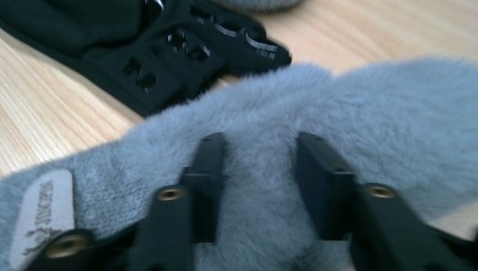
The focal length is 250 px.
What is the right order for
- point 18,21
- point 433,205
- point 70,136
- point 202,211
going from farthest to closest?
point 18,21 > point 70,136 > point 433,205 > point 202,211

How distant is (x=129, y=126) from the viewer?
14.0cm

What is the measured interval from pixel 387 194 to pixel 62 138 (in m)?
0.157

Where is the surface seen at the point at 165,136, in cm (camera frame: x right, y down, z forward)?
(-3.1, 0.0, 10.3)

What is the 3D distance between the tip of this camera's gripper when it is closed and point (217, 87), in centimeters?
5.6

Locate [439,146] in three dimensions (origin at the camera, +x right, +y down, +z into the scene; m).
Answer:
(0.082, 0.004, 0.100)

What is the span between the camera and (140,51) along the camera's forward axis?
146 millimetres

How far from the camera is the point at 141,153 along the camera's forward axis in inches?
3.95

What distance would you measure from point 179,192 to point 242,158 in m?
0.036

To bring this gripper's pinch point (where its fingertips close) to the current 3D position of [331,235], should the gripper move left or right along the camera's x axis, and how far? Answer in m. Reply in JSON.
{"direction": "right", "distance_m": 0.018}

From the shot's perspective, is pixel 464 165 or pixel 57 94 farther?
pixel 57 94

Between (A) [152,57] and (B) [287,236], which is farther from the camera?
(A) [152,57]

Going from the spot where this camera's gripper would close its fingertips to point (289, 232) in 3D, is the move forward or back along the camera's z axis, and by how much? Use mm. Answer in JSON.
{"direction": "back", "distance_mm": 28}

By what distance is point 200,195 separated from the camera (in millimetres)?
68

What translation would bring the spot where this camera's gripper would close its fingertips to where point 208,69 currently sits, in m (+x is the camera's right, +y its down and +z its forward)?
(-0.027, -0.045, 0.029)

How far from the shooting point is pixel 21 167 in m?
0.129

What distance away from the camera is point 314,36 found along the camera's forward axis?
169mm

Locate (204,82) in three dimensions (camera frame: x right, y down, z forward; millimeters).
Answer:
(-20, -30, 141)

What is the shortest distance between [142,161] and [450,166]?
123 mm

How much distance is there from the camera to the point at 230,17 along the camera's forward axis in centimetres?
15.6

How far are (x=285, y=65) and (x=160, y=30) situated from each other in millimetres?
81

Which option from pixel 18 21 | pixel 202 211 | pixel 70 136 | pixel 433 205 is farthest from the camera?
pixel 18 21

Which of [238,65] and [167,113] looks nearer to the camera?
[167,113]

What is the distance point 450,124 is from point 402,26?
0.331 feet

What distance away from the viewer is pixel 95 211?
0.294 ft

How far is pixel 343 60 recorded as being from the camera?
0.159 meters

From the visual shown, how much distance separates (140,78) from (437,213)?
153mm
